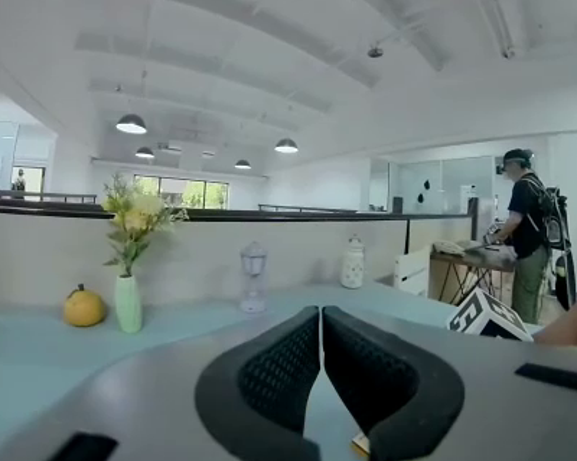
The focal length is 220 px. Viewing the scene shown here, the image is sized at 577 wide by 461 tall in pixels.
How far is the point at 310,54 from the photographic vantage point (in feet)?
9.25

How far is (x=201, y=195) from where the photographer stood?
5375mm

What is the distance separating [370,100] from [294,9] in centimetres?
256.4

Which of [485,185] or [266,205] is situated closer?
[485,185]

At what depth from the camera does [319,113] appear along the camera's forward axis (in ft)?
16.26

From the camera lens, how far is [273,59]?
126.02 inches

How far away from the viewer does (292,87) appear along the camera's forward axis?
413.7 cm

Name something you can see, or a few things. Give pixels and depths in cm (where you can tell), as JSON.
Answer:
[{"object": "person", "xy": [524, 238]}, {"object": "desk", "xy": [469, 257], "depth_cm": 125.4}]

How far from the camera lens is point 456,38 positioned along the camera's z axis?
184.1 cm

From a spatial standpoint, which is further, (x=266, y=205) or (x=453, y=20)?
(x=266, y=205)

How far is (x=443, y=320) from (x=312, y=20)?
3.67 metres

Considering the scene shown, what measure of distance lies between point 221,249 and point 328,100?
5185mm

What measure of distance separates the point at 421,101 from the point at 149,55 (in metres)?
4.94

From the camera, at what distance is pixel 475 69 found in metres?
2.12

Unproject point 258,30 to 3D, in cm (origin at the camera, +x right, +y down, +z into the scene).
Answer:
(-51.7, -283.1, 236.5)

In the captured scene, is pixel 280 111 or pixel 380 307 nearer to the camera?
pixel 380 307

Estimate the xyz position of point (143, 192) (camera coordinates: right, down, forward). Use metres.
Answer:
(-0.324, -0.076, 0.441)

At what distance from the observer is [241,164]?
531.4cm
